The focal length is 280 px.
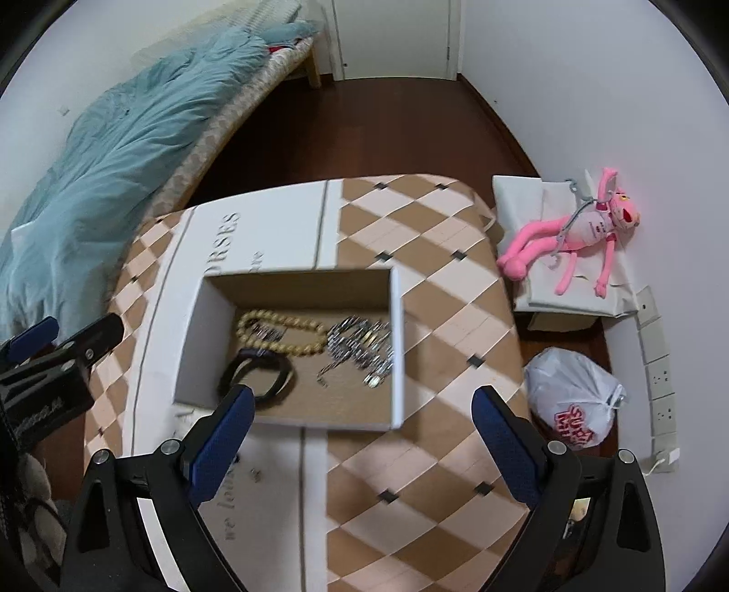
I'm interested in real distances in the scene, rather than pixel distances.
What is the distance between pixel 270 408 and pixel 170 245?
30.2 centimetres

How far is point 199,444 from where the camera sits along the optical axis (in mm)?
67

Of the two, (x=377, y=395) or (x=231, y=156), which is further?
(x=231, y=156)

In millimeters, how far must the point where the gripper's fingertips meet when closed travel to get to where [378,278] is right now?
113

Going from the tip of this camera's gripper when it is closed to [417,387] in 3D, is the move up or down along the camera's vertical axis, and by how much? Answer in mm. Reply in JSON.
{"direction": "down", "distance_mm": 32}

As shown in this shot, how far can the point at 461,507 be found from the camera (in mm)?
185

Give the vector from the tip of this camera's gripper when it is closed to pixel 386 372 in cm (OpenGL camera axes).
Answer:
(2.0, -1.8, -11.4)

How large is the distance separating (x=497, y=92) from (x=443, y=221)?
138.9cm

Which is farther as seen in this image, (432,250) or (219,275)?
(432,250)

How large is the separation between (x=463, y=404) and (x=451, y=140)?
1303 millimetres

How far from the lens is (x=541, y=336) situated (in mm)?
657

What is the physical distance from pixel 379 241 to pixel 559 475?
287 millimetres

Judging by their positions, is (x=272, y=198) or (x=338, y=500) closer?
(x=338, y=500)

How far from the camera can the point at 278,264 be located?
30.9cm

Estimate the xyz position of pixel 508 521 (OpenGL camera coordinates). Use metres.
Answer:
(0.128, -0.185, -0.168)

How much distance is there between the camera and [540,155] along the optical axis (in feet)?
2.670

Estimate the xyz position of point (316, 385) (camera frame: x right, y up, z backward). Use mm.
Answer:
(-41, -68, -245)

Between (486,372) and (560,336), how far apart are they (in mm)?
600

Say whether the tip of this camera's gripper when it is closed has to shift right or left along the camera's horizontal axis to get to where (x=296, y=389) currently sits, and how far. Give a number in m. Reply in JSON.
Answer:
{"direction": "left", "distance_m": 0.061}

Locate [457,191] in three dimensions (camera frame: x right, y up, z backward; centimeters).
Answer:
(12.8, 15.9, -33.9)

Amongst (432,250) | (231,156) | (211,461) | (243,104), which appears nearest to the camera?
(211,461)

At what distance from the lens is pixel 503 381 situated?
230 mm

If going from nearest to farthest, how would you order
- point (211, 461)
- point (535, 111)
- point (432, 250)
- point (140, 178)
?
point (211, 461), point (432, 250), point (140, 178), point (535, 111)

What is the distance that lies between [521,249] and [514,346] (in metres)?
0.423

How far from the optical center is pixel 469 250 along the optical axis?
11.58 inches

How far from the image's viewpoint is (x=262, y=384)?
0.248m

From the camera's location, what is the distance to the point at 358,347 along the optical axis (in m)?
0.255
